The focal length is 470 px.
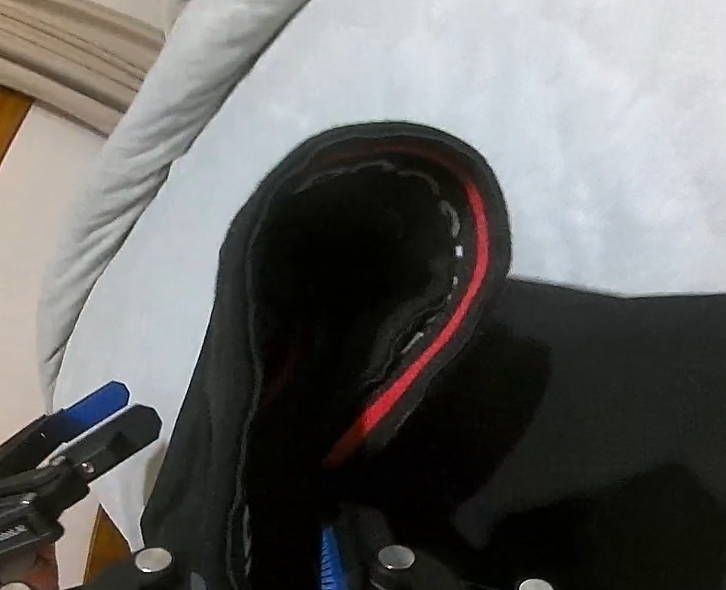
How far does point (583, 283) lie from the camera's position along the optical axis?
0.202 m

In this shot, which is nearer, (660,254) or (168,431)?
(660,254)

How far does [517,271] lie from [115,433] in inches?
8.16

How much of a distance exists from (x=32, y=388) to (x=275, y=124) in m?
1.111

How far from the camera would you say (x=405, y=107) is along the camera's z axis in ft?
1.153

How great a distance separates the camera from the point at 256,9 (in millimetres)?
579

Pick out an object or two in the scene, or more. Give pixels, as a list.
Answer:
- red inner band (424, 357)
- pants (347, 367)

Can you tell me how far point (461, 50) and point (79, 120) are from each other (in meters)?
1.291

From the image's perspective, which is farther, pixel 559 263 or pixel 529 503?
pixel 559 263

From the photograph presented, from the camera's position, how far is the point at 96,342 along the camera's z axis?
59.5cm

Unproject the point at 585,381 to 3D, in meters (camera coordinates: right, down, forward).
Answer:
(0.079, 0.027, 0.148)

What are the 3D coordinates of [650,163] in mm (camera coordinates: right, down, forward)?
(148, -69, 196)

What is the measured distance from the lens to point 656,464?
12.4 cm

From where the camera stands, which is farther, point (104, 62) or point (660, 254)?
point (104, 62)

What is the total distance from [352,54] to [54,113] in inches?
46.10

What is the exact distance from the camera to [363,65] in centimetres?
42.6

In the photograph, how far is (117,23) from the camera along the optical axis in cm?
112.9

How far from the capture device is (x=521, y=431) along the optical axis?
0.510 feet
